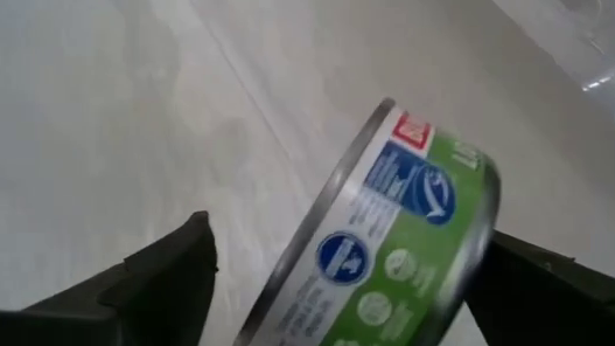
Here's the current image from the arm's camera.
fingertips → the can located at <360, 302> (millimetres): 33
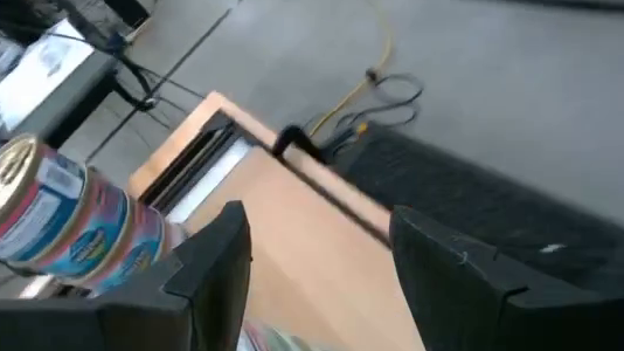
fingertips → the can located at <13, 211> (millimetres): 215
